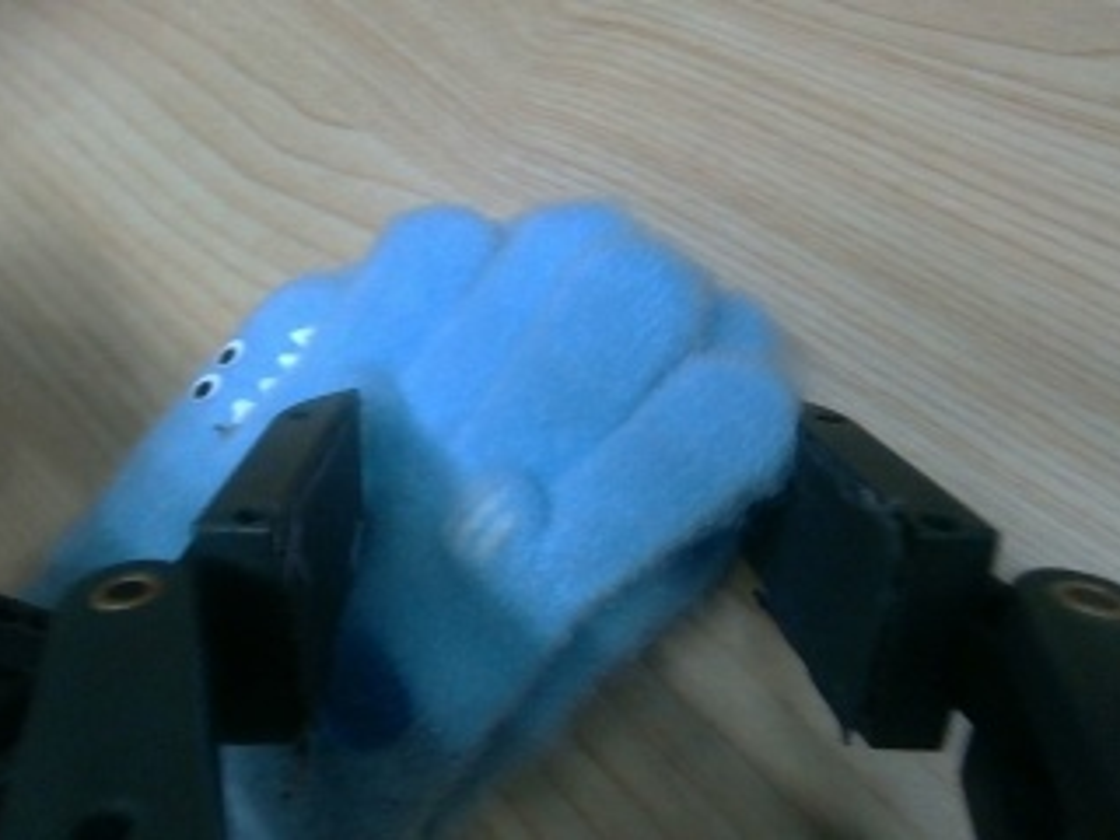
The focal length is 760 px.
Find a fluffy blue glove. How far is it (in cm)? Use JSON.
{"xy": [579, 407], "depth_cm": 8.4}
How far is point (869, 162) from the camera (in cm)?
12.8
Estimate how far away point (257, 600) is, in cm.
6.6
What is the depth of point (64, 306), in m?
0.154
